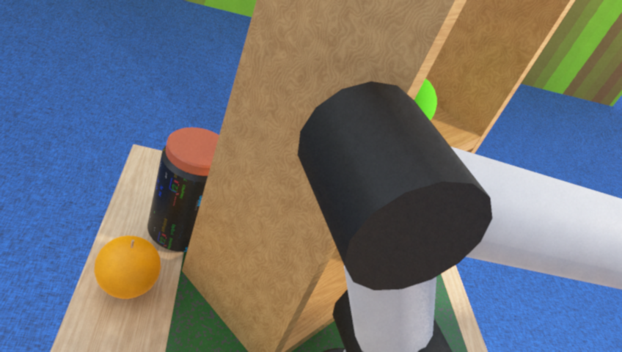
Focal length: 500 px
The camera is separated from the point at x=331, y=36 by 14.2 in.
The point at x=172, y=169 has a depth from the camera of 21.4 in.
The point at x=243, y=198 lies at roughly 18.9 in from the camera.
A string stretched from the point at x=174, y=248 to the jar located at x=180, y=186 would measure 3.8 in.
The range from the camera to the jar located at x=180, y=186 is 21.6 in.
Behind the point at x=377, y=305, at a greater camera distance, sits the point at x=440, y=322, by 12.9 in.
